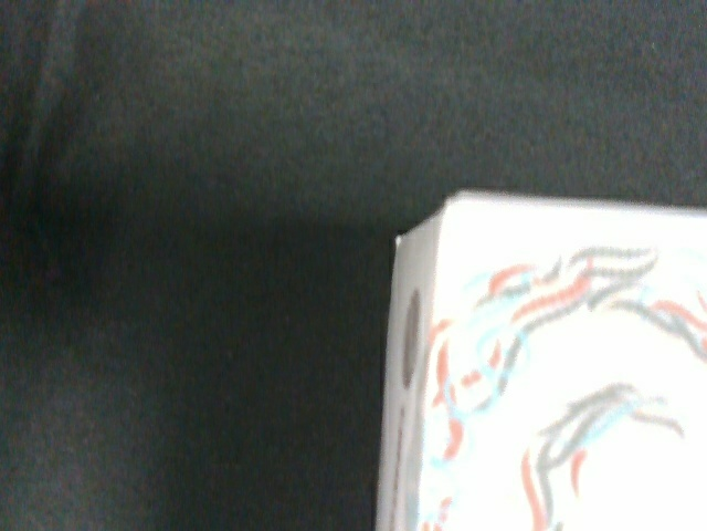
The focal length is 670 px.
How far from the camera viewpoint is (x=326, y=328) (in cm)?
17.4

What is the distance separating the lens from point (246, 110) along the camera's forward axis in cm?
17.4

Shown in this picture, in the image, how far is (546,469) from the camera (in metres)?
0.076

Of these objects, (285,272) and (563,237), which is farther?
(285,272)

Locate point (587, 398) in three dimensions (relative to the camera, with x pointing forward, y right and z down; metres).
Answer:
(0.076, 0.026, 0.015)

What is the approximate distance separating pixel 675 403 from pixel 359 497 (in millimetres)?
113

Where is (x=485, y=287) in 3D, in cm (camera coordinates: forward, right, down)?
(7.6, 1.5, 0.2)

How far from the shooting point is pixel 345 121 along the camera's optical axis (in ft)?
0.570

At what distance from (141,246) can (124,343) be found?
2.6 cm

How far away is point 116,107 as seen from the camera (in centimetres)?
17.5

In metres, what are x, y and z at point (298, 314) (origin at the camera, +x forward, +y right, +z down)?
(0.174, -0.015, 0.013)

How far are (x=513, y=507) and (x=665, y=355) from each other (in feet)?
0.079

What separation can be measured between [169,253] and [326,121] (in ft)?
0.174

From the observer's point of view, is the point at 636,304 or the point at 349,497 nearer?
the point at 636,304

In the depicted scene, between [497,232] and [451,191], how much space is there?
0.099m

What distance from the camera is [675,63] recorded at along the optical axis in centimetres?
17.3

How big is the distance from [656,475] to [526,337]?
0.021 m

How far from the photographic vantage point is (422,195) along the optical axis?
173 millimetres

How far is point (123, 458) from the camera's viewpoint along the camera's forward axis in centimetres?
17.4

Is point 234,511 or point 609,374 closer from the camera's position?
point 609,374

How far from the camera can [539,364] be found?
0.250 feet
